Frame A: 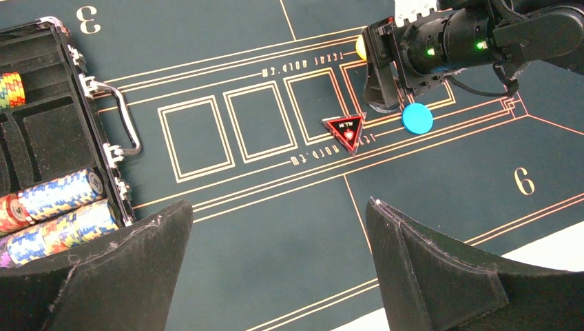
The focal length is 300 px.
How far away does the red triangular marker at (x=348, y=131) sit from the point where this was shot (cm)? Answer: The red triangular marker at (x=348, y=131) sits about 43.7 cm away.
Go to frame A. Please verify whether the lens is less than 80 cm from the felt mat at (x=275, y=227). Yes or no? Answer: yes
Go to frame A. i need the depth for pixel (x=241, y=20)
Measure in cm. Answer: I'd estimate 45.5 cm.
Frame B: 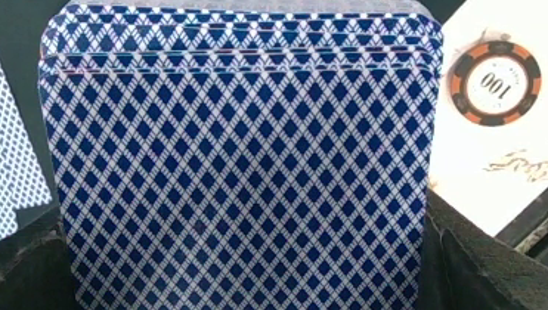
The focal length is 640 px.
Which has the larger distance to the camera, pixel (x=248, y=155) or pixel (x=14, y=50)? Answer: Pixel (x=14, y=50), it's more distant.
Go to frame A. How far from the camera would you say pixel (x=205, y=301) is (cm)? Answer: Somewhere near 37.1 cm.
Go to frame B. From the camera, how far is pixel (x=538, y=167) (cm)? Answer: I'd estimate 30.7 cm.
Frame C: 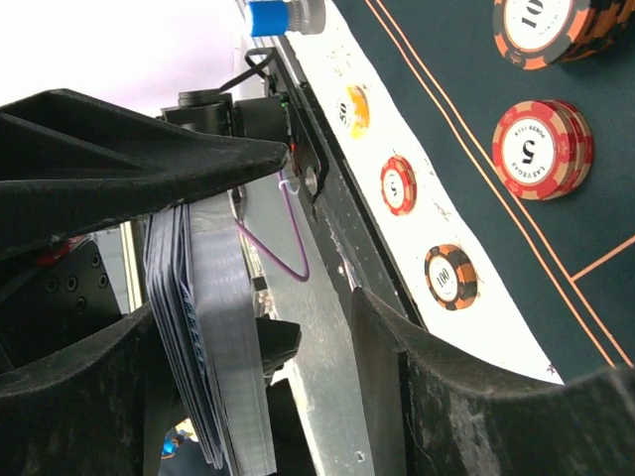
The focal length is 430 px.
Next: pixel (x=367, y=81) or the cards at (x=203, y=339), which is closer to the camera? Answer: The cards at (x=203, y=339), it seems.
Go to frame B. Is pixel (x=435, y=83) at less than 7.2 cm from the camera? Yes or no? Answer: no
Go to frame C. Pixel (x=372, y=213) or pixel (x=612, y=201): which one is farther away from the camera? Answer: Pixel (x=372, y=213), I'd say.
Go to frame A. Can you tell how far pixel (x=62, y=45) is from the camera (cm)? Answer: Close to 36.7 cm.
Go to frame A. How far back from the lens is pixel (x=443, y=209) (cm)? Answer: Maybe 44.2 cm.
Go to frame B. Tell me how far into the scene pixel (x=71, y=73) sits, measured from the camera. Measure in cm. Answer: 10.2 cm from the camera.
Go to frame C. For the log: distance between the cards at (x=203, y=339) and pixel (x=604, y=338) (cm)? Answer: ~16.9 cm
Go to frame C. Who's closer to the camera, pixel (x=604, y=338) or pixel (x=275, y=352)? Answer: The nearer one is pixel (x=275, y=352).
